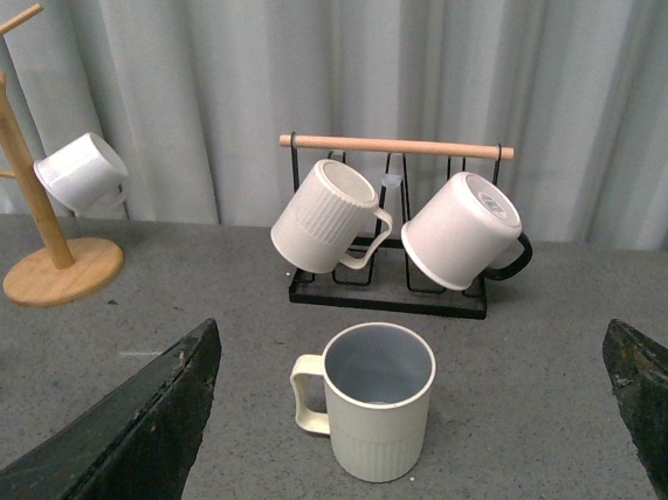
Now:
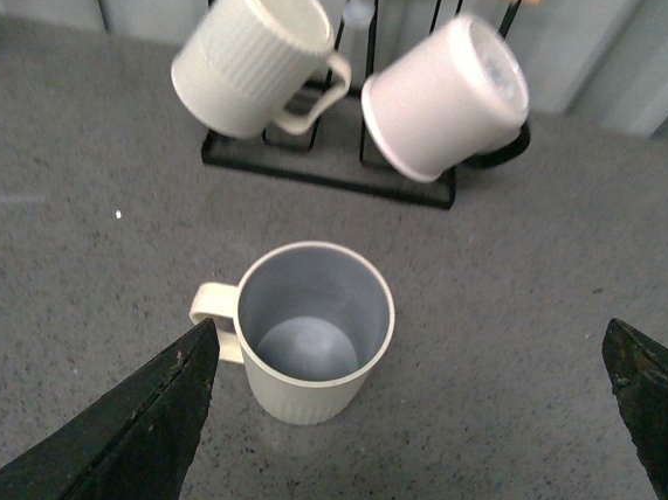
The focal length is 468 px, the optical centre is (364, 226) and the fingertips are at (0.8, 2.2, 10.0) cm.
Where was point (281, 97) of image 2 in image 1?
[345, 241]
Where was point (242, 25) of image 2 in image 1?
[318, 194]
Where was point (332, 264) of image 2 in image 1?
[388, 341]
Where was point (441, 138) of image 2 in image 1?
[461, 252]
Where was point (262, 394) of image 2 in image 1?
[341, 441]
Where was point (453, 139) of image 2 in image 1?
[470, 252]
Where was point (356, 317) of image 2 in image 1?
[411, 385]
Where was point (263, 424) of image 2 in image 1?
[346, 483]
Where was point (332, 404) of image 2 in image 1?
[399, 452]
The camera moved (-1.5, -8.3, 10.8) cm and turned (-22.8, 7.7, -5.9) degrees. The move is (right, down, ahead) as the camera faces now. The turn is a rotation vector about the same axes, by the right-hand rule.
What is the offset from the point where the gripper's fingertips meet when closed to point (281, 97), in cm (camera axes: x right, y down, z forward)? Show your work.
Match in image 1: (345, 241)
Lens distortion: small
Corrected for the turn = (345, 241) rotated by (22.8, -7.7, 5.9) degrees = (286, 40)
Parallax in y = 40 − 97 = -57 px
Pixels from centre = 40 − 226 = -186 px
Depth = (focal length × move down − pixels from centre × move ahead) / parallax = (468 × (-8.3) − (-186) × 10.8) / (-57) = (-3884.4 − (-2008.8)) / (-57) = -1875.6 / (-57) = 32.9 cm
Right of the camera = (x − centre x) × depth / focal length = (281 − 364) × 32.9 / 468 = -5.8 cm
Down from the camera = (y − centre y) × depth / focal length = (97 − 226) × 32.9 / 468 = -9.1 cm
From the fingertips = (right, down, depth) − fingertips = (-5.8, -9.1, 32.9) − (0.8, 2.2, 10.0) = (-6.6, -11.3, 22.9) cm
Between the fingers? no
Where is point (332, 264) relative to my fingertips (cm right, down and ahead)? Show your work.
Match in image 1: (388, 341)
Lens distortion: small
Corrected for the turn = (388, 341) rotated by (22.8, -7.7, 5.9) degrees = (322, 151)
Parallax in y = 151 − 264 = -113 px
Pixels from centre = 151 − 226 = -75 px
Depth = (focal length × move down − pixels from centre × move ahead) / parallax = (468 × (-8.3) − (-75) × 10.8) / (-113) = (-3884.4 − (-810)) / (-113) = -3074.4 / (-113) = 27.2 cm
Right of the camera = (x − centre x) × depth / focal length = (332 − 364) × 27.2 / 468 = -1.9 cm
Down from the camera = (y − centre y) × depth / focal length = (264 − 226) × 27.2 / 468 = 2.2 cm
From the fingertips = (right, down, depth) − fingertips = (-1.9, 2.2, 27.2) − (0.8, 2.2, 10.0) = (-2.7, 0.0, 17.2) cm
Between the fingers? no
